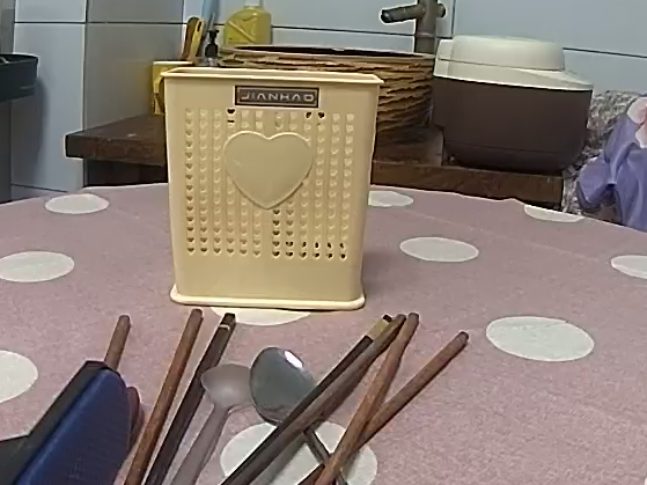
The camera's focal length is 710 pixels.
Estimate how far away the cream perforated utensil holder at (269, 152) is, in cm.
46.3
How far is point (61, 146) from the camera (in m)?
1.137
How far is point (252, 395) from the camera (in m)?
0.329
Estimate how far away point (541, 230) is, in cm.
69.6
